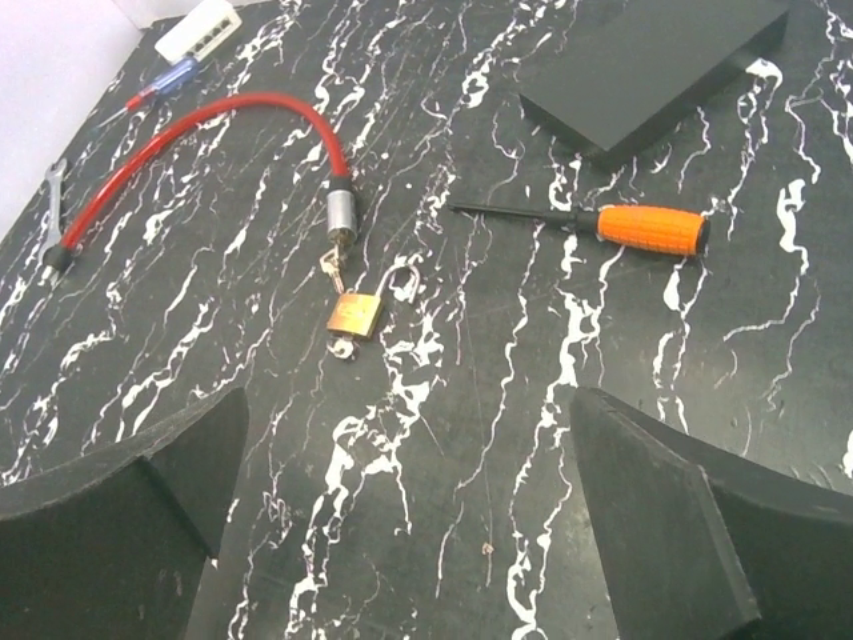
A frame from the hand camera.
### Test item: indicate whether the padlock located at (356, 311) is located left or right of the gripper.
The answer is left.

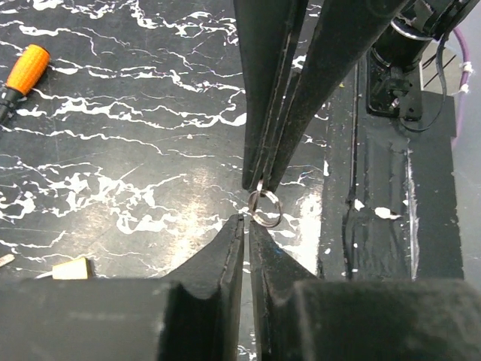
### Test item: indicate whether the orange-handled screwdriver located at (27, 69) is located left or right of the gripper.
The answer is left.

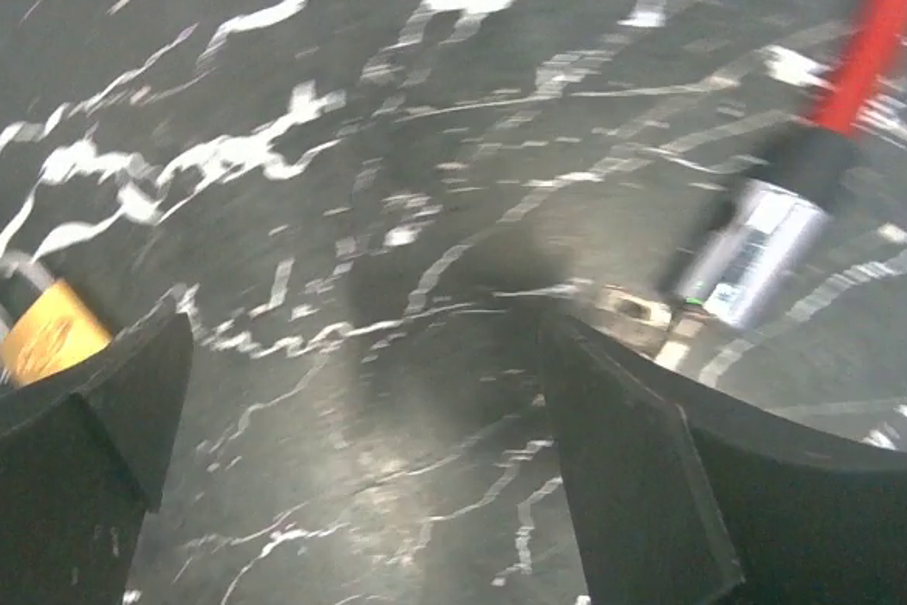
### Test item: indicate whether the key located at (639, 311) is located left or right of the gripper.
The answer is right.

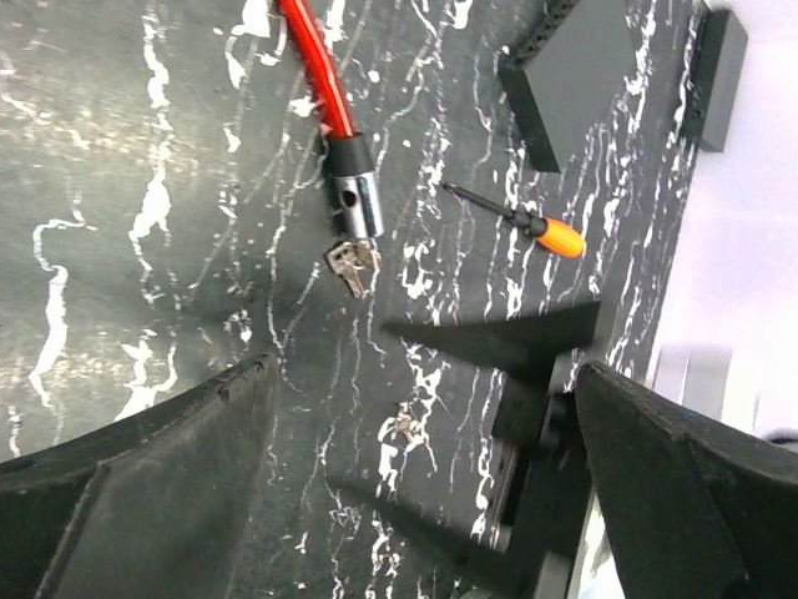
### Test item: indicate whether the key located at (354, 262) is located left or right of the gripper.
The answer is left.

